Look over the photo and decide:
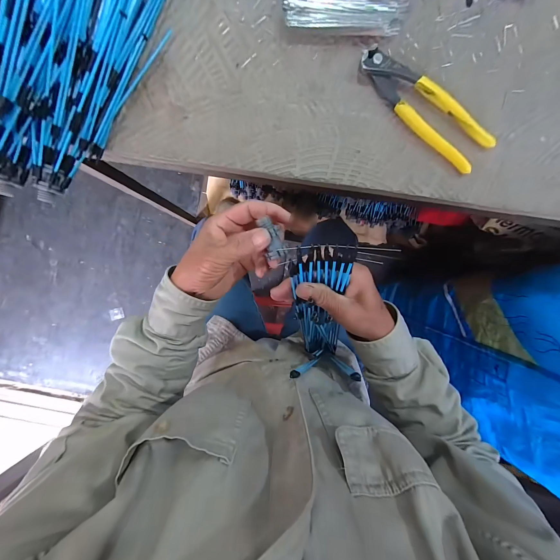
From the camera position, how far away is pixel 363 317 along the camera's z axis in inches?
9.73

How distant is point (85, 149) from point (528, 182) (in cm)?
48.4

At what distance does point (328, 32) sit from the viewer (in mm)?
284

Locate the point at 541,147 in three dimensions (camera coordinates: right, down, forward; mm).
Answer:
(284, -144, 275)

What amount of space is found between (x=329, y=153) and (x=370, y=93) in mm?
80

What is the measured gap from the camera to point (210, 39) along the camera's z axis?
287 millimetres

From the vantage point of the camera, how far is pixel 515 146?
0.278 metres

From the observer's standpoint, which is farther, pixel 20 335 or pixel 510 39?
pixel 20 335

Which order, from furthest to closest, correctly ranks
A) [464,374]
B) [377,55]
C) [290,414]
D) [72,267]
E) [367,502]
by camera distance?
[72,267]
[464,374]
[377,55]
[290,414]
[367,502]

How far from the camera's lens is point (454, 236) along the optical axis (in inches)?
31.74

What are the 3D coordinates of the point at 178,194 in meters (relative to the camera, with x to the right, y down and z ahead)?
(-0.415, -0.349, 1.035)

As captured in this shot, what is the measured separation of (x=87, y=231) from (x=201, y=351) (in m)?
0.930

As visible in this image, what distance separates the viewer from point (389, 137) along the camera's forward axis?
28.2 cm

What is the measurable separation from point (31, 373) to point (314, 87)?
4.784 feet

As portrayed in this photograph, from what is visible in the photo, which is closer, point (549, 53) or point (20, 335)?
point (549, 53)

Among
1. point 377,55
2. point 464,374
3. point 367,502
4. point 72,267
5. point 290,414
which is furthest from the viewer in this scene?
point 72,267

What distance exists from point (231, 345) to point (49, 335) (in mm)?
1048

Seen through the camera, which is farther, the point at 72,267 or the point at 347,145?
the point at 72,267

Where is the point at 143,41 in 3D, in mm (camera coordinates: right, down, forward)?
(-152, -265, 281)

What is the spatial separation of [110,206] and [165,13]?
94.2 cm

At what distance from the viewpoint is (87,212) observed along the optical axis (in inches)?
40.30

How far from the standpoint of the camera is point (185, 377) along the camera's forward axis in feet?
1.003

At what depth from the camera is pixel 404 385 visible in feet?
0.919
